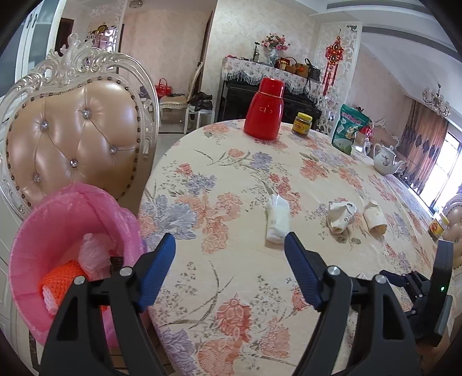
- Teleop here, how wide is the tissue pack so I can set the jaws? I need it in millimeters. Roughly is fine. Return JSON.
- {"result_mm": 42}
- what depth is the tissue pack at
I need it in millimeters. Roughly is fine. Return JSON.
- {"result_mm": 282}
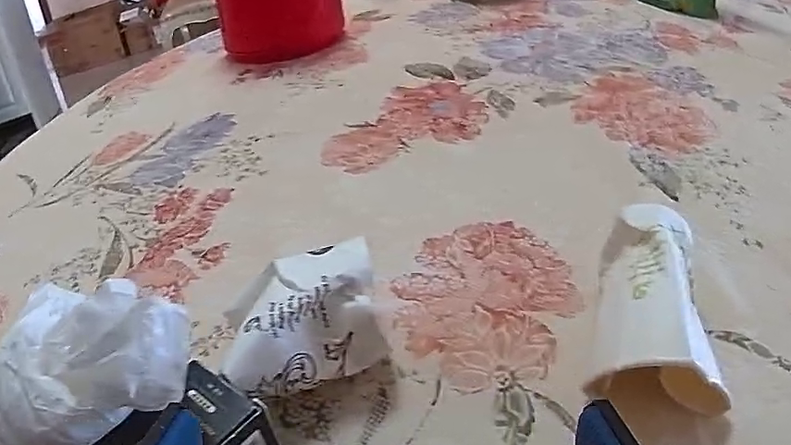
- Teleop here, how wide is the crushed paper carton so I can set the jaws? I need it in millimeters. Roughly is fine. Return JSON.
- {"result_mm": 56}
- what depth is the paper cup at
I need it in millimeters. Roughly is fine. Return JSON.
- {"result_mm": 197}
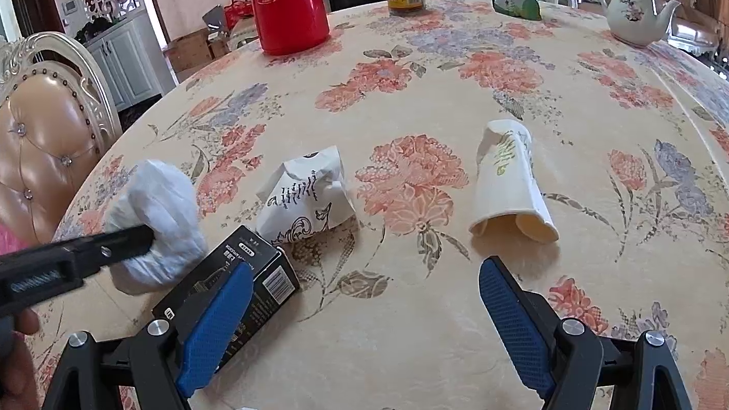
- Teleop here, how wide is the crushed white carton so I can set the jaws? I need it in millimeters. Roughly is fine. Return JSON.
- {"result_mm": 58}
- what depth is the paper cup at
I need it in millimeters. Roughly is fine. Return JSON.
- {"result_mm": 183}
